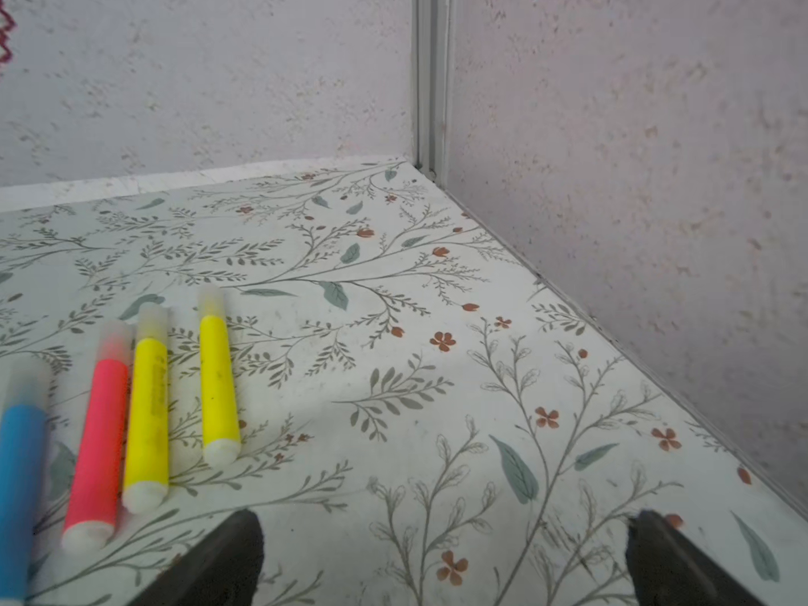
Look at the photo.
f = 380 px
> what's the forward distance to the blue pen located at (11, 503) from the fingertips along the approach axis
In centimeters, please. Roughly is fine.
5cm
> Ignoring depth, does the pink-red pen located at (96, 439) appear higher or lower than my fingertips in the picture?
higher
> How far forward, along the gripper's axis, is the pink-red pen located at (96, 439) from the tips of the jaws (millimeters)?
72mm
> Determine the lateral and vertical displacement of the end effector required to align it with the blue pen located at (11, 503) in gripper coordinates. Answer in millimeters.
175mm to the left / 46mm down
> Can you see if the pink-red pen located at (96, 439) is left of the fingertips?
yep
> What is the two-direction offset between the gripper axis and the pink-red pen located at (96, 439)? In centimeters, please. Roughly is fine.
16cm to the left / 4cm down
